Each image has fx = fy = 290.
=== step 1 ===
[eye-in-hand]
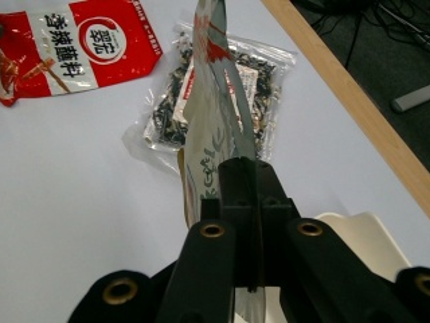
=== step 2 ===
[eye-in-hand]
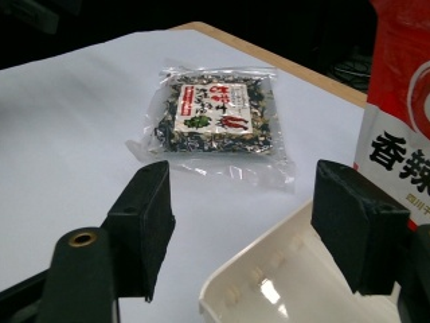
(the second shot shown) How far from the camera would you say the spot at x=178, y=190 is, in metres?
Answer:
0.322
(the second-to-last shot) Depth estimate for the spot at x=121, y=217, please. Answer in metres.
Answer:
0.332
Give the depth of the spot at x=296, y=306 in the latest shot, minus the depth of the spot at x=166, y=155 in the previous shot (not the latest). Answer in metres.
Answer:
-0.140
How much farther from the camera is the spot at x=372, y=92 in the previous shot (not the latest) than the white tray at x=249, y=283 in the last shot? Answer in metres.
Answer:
1.170
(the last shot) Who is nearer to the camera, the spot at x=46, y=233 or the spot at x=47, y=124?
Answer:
spot at x=46, y=233
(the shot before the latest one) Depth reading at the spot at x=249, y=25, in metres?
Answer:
0.487
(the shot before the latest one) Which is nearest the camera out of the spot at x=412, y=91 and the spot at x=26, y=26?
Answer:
spot at x=26, y=26
